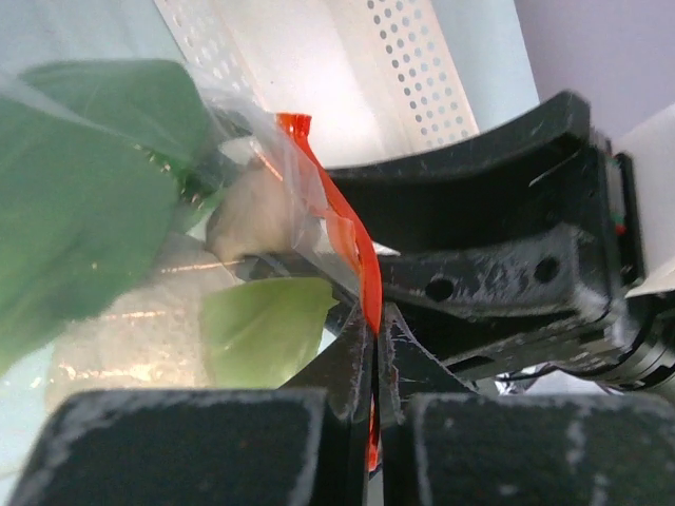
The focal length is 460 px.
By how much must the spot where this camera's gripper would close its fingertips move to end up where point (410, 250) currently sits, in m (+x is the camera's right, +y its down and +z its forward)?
(0.020, -0.020, 0.056)

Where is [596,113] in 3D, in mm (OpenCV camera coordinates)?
(412, -223, 681)

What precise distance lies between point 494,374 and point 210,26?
1.130 feet

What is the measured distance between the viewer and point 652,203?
0.122 m

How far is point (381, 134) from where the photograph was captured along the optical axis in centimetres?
47.1

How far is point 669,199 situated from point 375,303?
0.086 meters

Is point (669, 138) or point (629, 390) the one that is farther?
point (629, 390)

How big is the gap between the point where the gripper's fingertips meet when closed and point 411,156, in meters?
0.063

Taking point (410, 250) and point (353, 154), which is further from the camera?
point (353, 154)

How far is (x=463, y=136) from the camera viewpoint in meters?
0.443

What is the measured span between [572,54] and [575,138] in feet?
2.200

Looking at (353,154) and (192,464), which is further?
(353,154)

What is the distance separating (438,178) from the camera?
16.3 cm

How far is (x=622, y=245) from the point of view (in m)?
0.125

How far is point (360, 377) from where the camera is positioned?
8.3 cm

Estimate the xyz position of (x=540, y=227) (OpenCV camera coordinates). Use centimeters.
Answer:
(6.7, -0.9, 14.5)

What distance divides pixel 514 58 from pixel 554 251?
620 mm

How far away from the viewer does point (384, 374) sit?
0.086 m

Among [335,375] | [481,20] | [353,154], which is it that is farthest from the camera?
[481,20]

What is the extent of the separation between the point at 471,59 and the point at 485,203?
0.482m

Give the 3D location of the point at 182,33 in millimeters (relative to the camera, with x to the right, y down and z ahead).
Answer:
(-118, -169, 360)

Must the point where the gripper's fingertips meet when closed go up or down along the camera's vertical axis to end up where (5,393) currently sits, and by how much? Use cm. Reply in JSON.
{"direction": "down", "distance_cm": 6.7}

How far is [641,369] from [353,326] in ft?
0.400

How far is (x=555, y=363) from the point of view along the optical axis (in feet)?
0.494

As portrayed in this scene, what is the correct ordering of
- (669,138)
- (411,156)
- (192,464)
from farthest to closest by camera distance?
(411,156)
(669,138)
(192,464)

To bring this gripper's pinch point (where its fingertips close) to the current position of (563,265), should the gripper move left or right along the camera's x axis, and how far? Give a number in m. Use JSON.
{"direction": "right", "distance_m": 0.044}

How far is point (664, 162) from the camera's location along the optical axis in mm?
122
